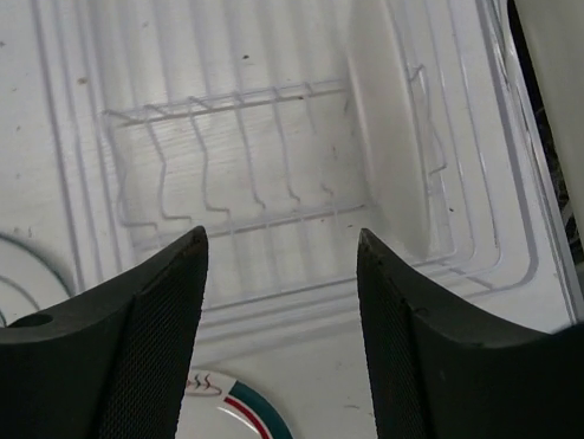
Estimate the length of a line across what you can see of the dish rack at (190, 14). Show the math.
True size ~ 42.3 cm
Edges: (56, 135), (502, 65)
Apparent size = sqrt((502 - 56)**2 + (135 - 65)**2) = 451 px
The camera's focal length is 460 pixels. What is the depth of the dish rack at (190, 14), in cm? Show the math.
Distance from the camera = focal length * true size / apparent size = 460 * 42.3 / 451 = 43.1 cm
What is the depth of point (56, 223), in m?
0.389
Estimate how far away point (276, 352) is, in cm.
40.9
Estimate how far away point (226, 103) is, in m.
0.416
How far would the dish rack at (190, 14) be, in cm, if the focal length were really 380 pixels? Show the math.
Distance from the camera = focal length * true size / apparent size = 380 * 42.3 / 451 = 35.6 cm
